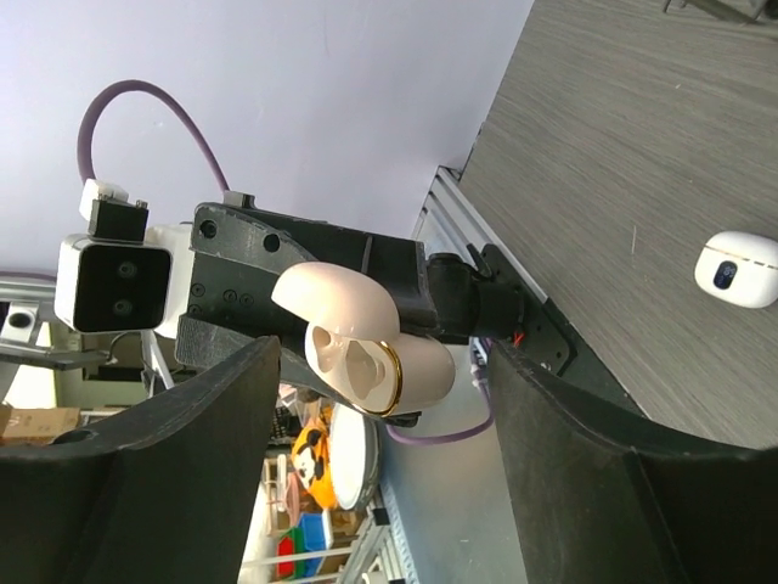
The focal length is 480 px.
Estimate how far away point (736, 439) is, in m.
0.310
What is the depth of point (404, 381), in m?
0.129
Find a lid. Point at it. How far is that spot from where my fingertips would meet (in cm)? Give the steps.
Where the fingertips would meet: at (381, 349), depth ~ 14.9 cm
Lid: at (333, 297), depth ~ 12.8 cm
Forward = object depth - fingertip depth = 12.8 - 14.9 = -2.1 cm
Right of the fingertips ~ -1.3 cm
Down from the fingertips ~ -1.6 cm
Straight-line distance = sqrt(forward**2 + right**2 + down**2) = sqrt((-2.1)**2 + (-1.3)**2 + (-1.6)**2) = 2.9 cm
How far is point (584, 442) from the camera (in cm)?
7.2
